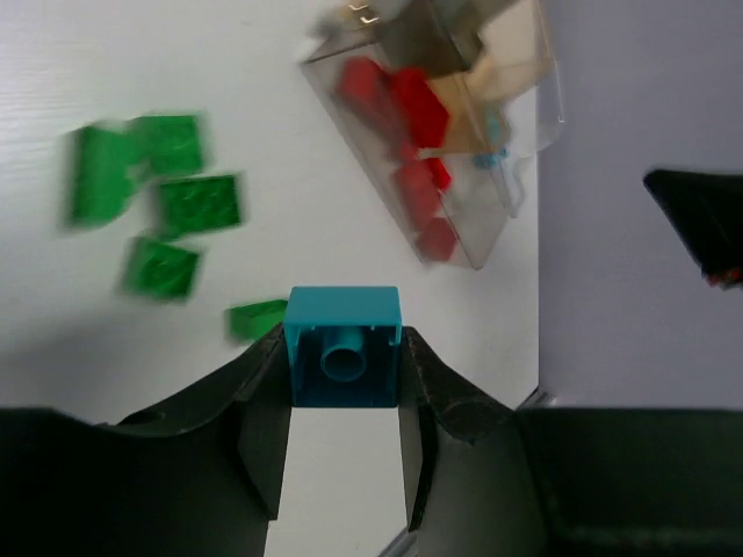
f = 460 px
[request] Exceeds 52 millimetres in width: the green brick at (160, 269)? (Y/N)
[reply] N.
[request] Need depth of the green brick at (160, 269) from the camera. A rough figure will do. Don't use digits.
[reply] Two hundred forty-three millimetres.
